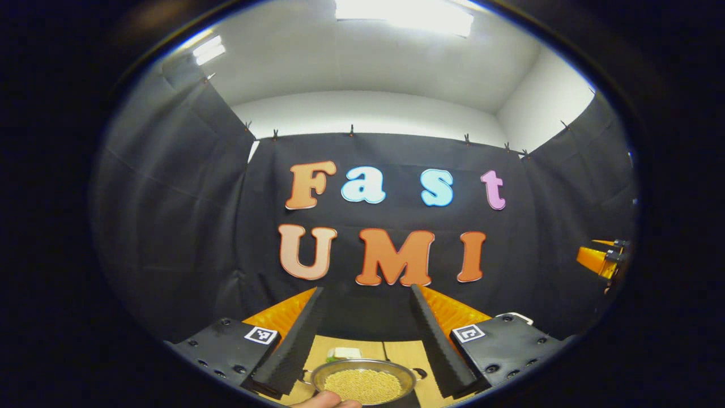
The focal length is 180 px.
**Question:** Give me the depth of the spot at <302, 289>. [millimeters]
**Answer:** Estimated at 658 mm.

